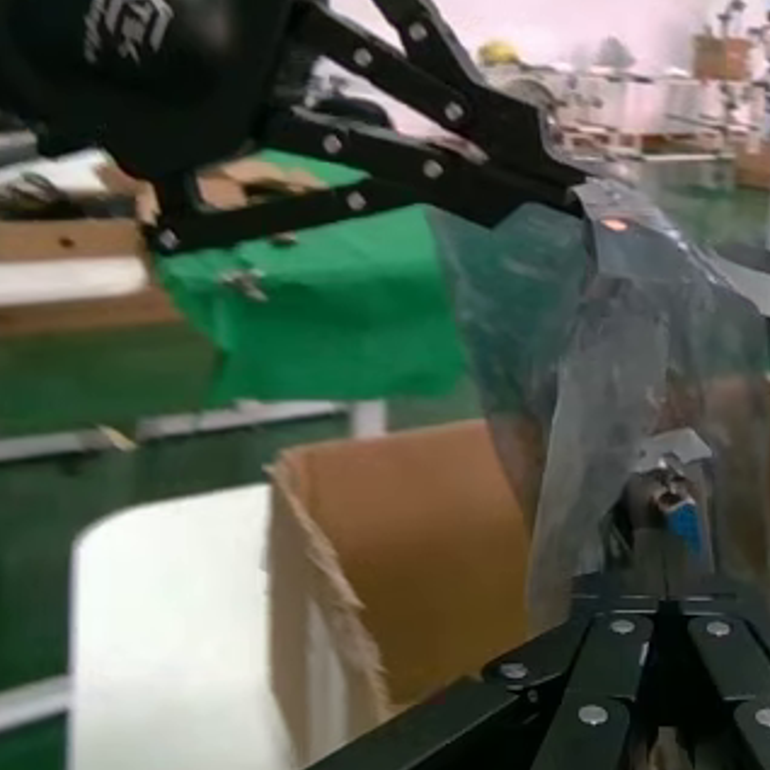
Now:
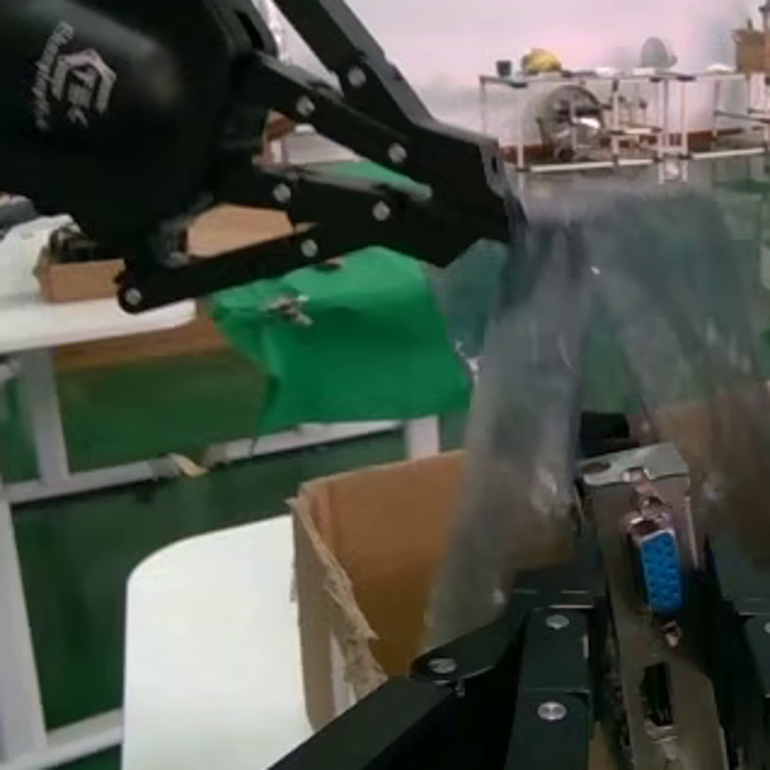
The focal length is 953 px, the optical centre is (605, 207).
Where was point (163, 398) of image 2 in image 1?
[94, 369]
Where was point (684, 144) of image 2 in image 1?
[636, 145]
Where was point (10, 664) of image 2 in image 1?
out of view
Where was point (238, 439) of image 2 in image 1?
[174, 414]
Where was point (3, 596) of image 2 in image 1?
out of view
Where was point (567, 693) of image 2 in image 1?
on the gripper
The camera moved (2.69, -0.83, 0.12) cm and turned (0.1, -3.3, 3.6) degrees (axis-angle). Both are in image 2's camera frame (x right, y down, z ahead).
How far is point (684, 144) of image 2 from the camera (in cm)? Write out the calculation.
In image 1: (636, 145)
Lens distortion: small
Corrected for the turn = (636, 145) rotated by (-0.1, 3.3, -3.6) degrees = (687, 143)
Shift in x = 687 − 684 = 3 px, too small to triangulate
Depth ≈ 607.7 cm
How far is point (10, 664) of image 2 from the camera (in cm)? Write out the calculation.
In image 1: out of view, so can't triangulate
Depth ≈ 136.2 cm
